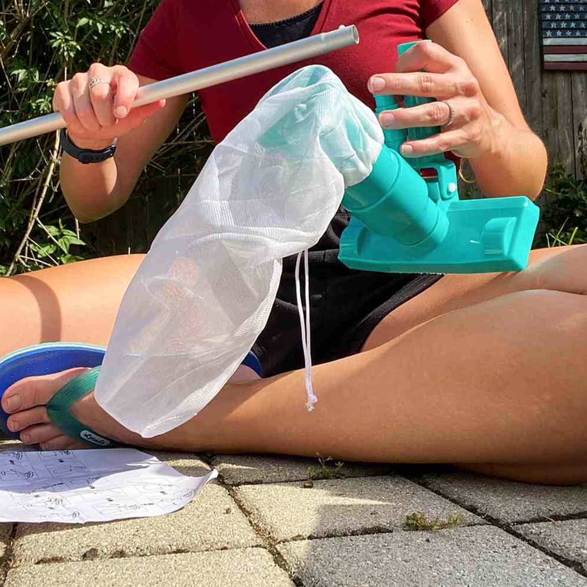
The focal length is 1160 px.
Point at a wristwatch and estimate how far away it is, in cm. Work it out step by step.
Location: (85, 152)
Edge pixels: (60, 144), (111, 156)
Size in pixels = √((111 − 60)² + (156 − 144)²) = 52 px
Actual size ≈ 5.3 cm
Distance = focal length × actual size ÷ size in pixels = 1160 × 5.3 ÷ 52 = 118.2 cm
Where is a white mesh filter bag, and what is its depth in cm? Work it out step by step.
Location: (232, 248)
Edge pixels: (121, 422), (341, 82)
Size in pixels = √((341 − 121)² + (422 − 82)²) = 405 px
Actual size ≈ 29.6 cm
Distance = focal length × actual size ÷ size in pixels = 1160 × 29.6 ÷ 405 = 84.8 cm
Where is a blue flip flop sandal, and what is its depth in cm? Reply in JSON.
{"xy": [65, 395], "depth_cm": 106.5}
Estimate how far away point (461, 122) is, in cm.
93.3
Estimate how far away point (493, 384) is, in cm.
92.5
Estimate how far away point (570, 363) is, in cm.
89.8
